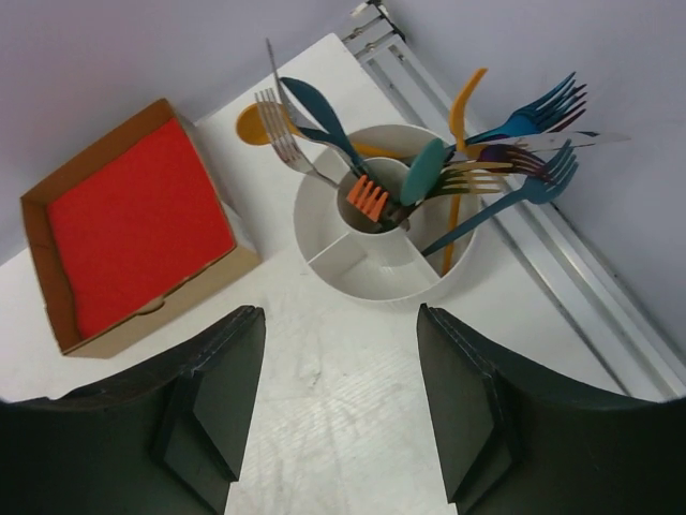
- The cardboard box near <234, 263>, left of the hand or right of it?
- left
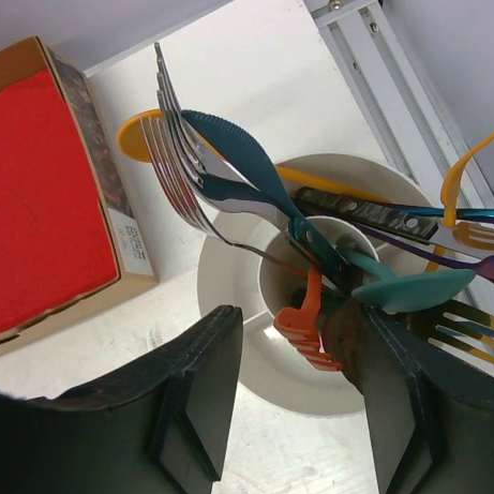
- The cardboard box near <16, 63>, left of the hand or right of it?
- left
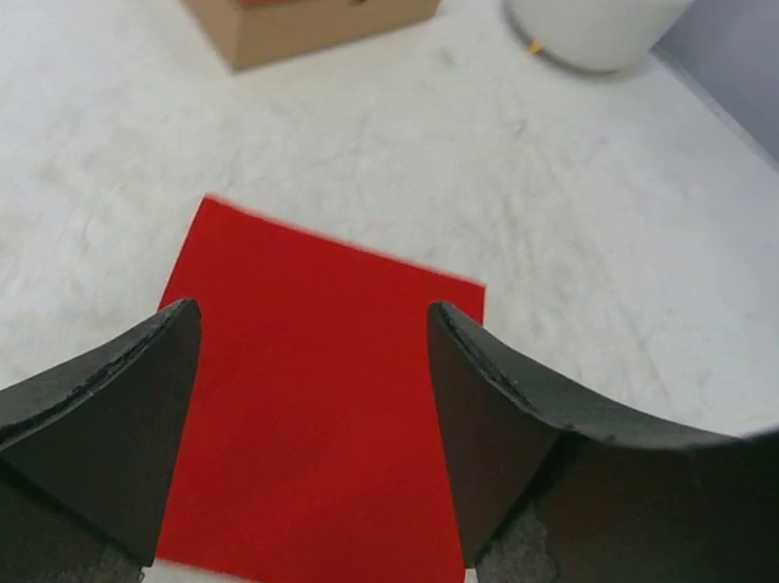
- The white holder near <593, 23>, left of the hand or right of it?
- right
